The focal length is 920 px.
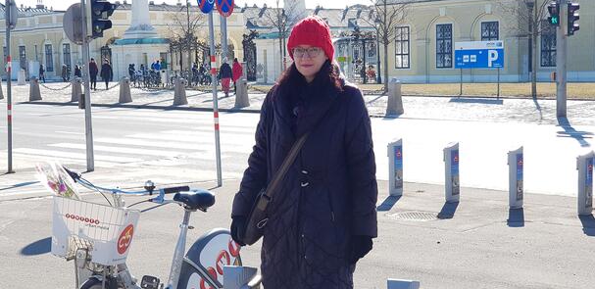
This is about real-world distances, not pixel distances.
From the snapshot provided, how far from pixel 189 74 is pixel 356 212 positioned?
45.0 metres

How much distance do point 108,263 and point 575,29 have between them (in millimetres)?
22035

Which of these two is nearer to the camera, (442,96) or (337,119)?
(337,119)

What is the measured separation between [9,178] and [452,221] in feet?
25.9

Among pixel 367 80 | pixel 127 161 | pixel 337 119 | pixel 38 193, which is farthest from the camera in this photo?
pixel 367 80

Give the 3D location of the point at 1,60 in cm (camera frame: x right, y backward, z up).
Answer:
(-2486, -7708, 708)

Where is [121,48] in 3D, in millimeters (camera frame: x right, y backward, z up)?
(-10838, -56381, 5901)

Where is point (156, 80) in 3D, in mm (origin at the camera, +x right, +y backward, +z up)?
(-7493, -48723, 3382)

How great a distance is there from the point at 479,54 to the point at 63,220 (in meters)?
32.7

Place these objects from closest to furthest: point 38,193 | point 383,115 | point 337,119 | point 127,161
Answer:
point 337,119 → point 38,193 → point 127,161 → point 383,115

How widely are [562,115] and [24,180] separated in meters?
15.9

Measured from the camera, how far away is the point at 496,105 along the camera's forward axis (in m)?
29.5

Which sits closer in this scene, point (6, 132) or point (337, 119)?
point (337, 119)

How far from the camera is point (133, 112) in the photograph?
32.3 metres

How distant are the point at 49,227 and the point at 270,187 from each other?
654 cm

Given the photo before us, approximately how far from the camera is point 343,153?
4.16 metres

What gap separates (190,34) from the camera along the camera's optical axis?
51753 millimetres

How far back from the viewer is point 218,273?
212 inches

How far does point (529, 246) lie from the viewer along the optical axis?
8764mm

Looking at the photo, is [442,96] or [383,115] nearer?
[383,115]

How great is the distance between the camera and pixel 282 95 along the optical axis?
4246mm

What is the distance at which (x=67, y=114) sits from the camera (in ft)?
103

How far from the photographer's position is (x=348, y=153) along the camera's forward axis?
13.6ft
